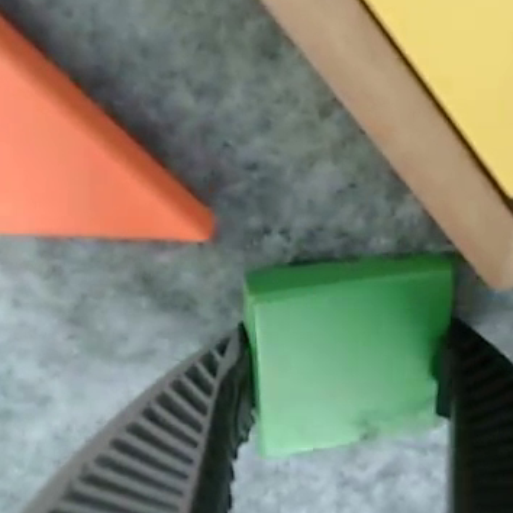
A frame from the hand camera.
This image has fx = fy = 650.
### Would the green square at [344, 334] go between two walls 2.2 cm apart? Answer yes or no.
No

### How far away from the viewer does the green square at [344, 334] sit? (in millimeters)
Roughly 111 mm from the viewpoint.

